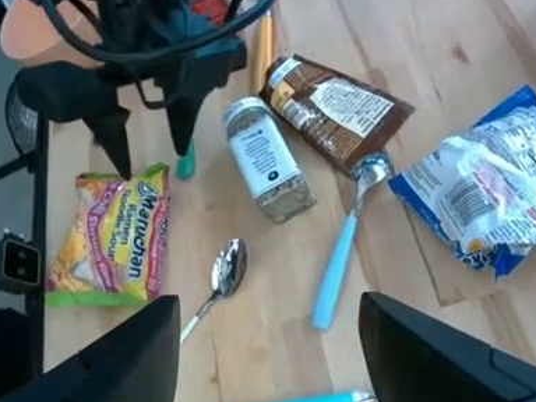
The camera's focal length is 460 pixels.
how much further does the gripper need to advance to be level with the jar
Answer in millimetres. about 267 millimetres
